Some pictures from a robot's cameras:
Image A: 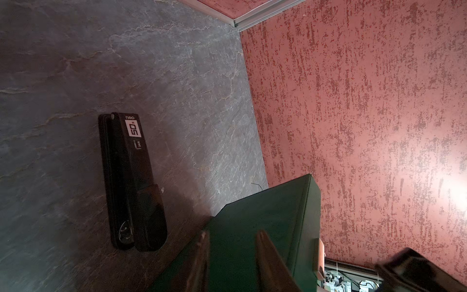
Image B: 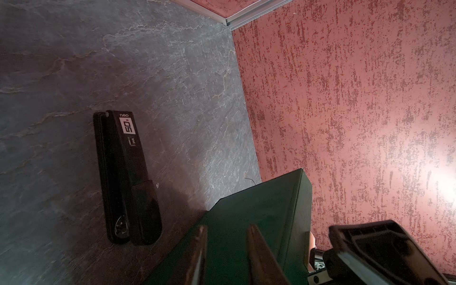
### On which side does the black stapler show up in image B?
Left.

